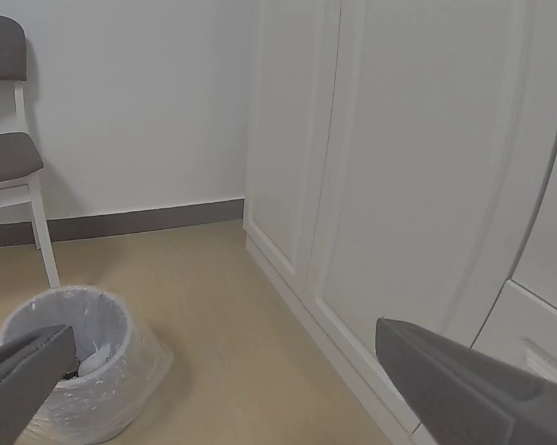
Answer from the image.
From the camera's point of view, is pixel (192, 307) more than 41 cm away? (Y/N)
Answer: Y
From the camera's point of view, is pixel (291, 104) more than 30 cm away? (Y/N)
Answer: Y
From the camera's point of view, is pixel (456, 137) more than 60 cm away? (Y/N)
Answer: N
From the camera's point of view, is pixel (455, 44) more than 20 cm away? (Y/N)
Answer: Y
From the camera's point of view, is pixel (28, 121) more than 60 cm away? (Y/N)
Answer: Y
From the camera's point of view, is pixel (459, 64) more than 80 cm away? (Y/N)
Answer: N
